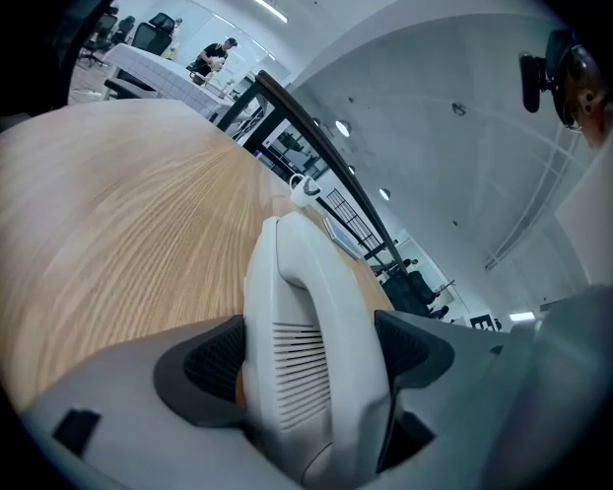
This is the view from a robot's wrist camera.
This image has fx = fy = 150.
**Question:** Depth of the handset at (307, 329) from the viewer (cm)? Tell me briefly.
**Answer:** Estimated at 9.0 cm.

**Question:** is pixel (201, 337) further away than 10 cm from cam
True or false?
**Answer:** False.

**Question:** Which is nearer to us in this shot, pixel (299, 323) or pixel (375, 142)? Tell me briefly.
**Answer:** Closer: pixel (299, 323)

